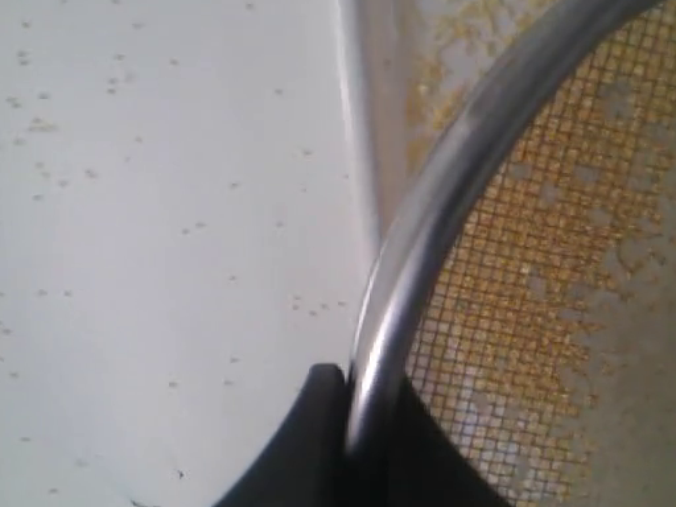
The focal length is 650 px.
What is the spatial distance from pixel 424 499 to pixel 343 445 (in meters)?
0.02

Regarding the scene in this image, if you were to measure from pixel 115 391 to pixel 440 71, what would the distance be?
5.92 inches

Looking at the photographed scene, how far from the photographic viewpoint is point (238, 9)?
199 mm

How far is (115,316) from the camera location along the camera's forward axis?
0.713 ft

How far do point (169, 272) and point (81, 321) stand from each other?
3.3cm

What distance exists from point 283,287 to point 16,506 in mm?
119

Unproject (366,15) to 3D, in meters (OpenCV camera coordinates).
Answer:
(0.009, -0.073, 0.198)

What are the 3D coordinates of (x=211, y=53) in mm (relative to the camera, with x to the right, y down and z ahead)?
(-39, -62, 202)

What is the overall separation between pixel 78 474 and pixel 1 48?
0.464 ft

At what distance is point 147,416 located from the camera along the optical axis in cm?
22.5

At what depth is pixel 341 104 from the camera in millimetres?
207

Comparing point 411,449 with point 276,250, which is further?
point 276,250

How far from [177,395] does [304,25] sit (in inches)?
5.09

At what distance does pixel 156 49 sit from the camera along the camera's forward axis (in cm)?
20.1

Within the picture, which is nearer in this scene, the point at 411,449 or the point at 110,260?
the point at 411,449

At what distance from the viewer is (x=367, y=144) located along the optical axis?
20.4 cm

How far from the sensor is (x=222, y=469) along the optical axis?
0.23m

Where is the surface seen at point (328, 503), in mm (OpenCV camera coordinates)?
(-1, 28, 75)

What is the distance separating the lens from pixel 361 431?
91 millimetres

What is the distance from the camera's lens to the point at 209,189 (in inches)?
8.29

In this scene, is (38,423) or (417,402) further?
(38,423)
